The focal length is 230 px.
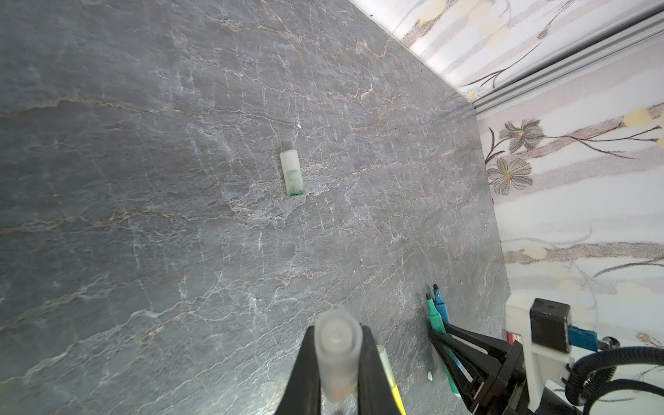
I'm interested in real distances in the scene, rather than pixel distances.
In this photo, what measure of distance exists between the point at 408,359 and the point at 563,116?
678 millimetres

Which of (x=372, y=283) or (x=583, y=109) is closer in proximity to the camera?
(x=372, y=283)

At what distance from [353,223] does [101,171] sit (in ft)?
0.63

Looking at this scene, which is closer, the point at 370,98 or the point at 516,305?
the point at 516,305

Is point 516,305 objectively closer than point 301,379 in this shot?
No

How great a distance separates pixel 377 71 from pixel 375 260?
0.825 ft

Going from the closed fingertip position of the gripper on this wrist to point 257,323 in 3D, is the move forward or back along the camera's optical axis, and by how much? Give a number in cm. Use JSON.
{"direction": "forward", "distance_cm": 7.3}

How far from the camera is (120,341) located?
0.12 metres

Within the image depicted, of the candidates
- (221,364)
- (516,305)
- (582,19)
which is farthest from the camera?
(582,19)

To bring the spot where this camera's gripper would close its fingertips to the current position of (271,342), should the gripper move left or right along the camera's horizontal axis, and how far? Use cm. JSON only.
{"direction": "left", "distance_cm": 4.9}

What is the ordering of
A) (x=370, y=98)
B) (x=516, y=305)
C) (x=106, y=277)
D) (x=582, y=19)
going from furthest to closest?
(x=582, y=19) > (x=370, y=98) > (x=516, y=305) > (x=106, y=277)

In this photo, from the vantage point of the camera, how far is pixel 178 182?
0.491 feet

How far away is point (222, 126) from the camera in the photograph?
174 mm

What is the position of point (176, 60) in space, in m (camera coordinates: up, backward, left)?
(0.094, -0.161, 0.113)

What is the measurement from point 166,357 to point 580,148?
82.3 cm

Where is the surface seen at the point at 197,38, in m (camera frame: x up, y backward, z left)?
(0.116, -0.173, 0.106)

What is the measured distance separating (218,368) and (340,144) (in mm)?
209

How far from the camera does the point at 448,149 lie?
0.46 m

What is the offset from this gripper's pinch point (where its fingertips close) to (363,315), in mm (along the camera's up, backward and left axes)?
(-54, -143, -26)

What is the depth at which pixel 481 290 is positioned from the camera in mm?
453

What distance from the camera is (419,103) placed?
410 millimetres

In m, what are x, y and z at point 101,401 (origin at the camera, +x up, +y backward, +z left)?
(-0.089, -0.113, 0.116)

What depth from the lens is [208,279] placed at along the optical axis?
151 millimetres

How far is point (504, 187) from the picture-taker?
666mm

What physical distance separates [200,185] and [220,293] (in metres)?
0.07

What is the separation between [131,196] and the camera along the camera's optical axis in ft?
0.44

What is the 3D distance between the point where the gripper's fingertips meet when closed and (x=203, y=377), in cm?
10.6
